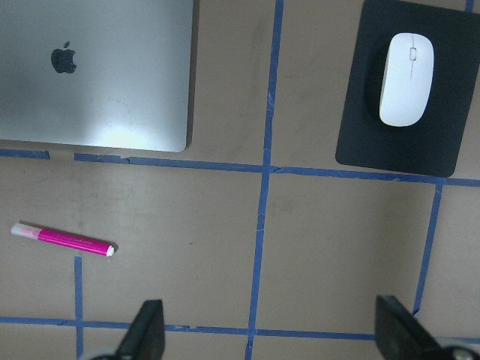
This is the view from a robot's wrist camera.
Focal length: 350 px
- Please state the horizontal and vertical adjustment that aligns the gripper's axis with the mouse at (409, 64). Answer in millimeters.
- Go 189 mm right and 167 mm up.
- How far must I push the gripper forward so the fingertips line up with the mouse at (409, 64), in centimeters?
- 27.9 cm in the pointing direction.
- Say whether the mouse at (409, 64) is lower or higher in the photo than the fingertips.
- The mouse at (409, 64) is higher in the photo.
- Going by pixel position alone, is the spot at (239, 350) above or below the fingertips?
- In the image, the spot at (239, 350) is below the fingertips.
